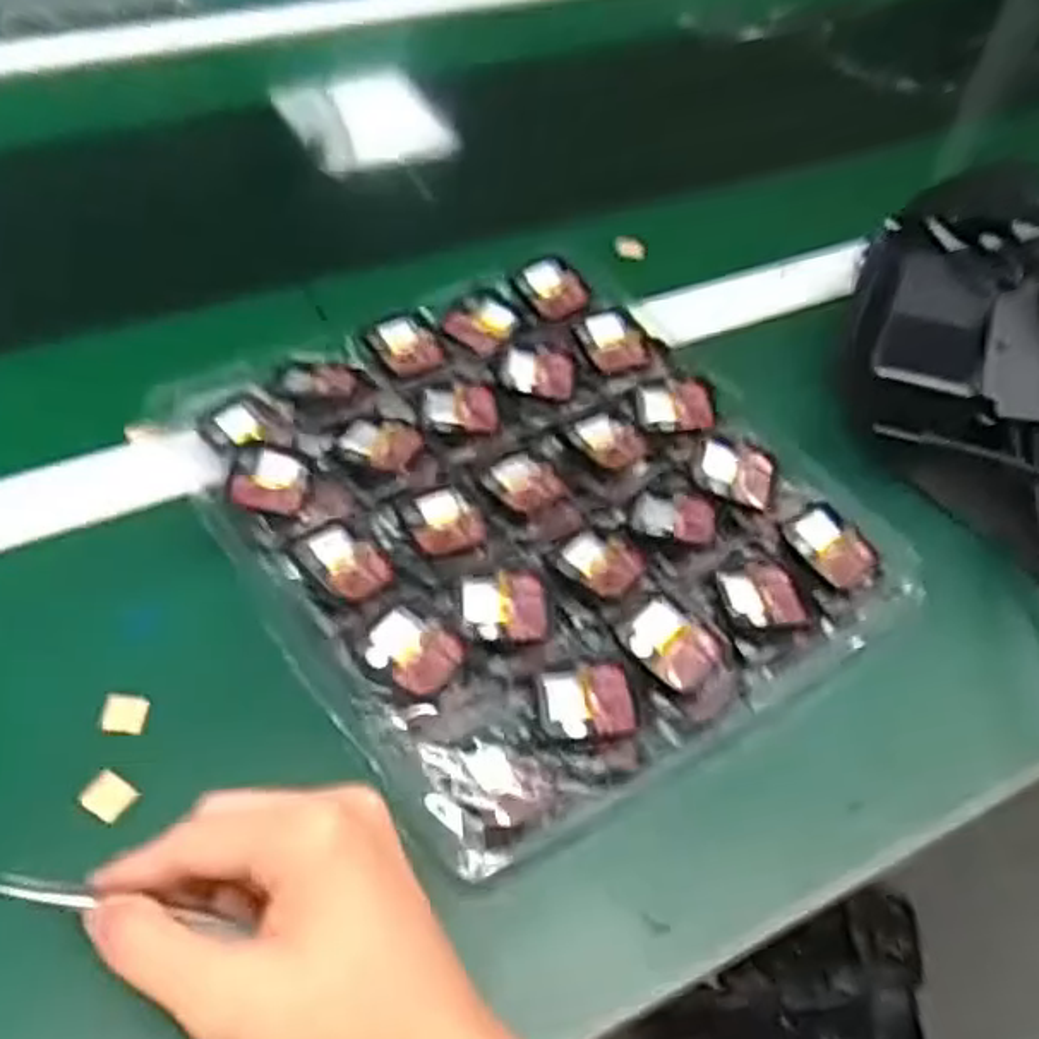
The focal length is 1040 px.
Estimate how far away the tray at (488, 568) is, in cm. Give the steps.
Opposite edges: (390, 315), (672, 778)
Physical span ≈ 26.1 cm
Span in pixels = √((672 - 390)² + (778 - 315)²) = 542 px
Distance from the camera = focal length × physical span / span in pixels = 1040 × 26.1 / 542 = 50.1 cm
